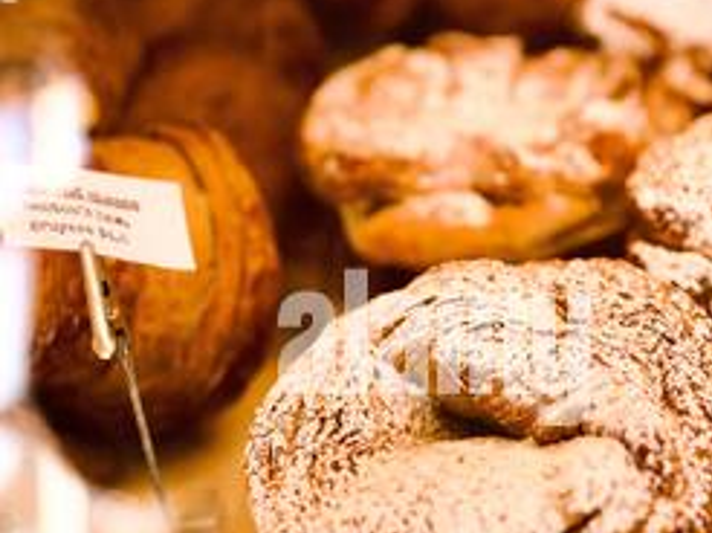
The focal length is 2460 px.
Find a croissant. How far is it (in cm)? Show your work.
Position in the image: (160, 302)
Edge pixels: (96, 435), (235, 157)
Size in pixels = sqrt((235 - 96)^2 + (435 - 157)^2) = 311 px
Real size ≈ 8.2 cm
Depth = focal length * real size / size in pixels = 2460 * 8.2 / 311 = 64.9 cm
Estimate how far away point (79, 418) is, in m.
0.658
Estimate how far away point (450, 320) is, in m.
0.599
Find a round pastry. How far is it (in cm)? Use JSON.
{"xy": [499, 464], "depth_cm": 56.9}
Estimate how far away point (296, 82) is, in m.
0.752
